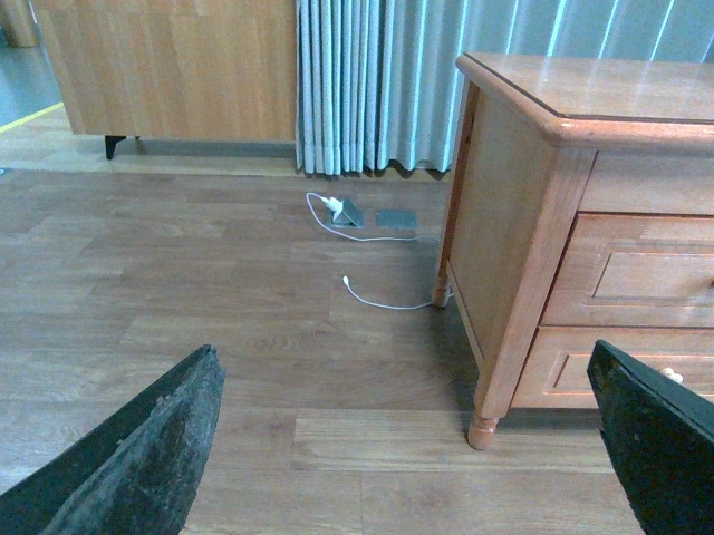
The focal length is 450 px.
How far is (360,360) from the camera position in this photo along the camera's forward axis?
0.857 m

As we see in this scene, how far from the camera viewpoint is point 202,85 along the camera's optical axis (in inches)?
60.44

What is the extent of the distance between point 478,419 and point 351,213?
84.5 centimetres

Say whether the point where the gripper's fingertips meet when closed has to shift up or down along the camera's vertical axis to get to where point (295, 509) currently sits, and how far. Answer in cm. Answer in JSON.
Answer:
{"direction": "down", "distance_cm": 30.3}

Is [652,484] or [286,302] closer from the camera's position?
[652,484]

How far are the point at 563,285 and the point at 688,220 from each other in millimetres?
136

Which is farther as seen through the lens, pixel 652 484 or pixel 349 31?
pixel 349 31

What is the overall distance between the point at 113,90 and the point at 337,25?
2.710ft

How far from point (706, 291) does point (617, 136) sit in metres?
0.249

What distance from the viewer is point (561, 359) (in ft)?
1.852

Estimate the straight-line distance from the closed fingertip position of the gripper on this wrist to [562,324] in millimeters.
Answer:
493

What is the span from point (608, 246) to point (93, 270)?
1.098 meters

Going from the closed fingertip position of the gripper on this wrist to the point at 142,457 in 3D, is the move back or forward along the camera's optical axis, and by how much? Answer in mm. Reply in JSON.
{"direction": "back", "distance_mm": 29}

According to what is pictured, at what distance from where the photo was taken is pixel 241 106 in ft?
5.180

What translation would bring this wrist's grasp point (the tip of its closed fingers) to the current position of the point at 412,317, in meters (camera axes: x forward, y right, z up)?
(0.869, 0.112, -0.074)

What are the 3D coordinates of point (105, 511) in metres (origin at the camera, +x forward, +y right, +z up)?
(0.066, -0.037, -0.035)

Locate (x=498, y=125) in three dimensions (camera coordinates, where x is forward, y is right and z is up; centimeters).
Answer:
(58.5, 18.7, 19.6)

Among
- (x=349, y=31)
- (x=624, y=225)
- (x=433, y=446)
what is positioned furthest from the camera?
(x=349, y=31)

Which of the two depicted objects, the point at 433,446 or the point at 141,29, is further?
the point at 141,29

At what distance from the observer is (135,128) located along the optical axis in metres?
1.628

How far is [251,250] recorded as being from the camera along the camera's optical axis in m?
1.182

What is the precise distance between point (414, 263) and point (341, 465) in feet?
1.966

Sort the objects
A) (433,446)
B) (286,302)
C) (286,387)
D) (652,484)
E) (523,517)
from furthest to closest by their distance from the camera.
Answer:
(286,302)
(286,387)
(433,446)
(523,517)
(652,484)

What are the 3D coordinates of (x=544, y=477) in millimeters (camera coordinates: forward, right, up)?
(653, 279, -302)

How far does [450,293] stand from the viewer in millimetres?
1012

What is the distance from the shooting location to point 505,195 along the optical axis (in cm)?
54.6

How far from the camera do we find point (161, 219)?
131.4 cm
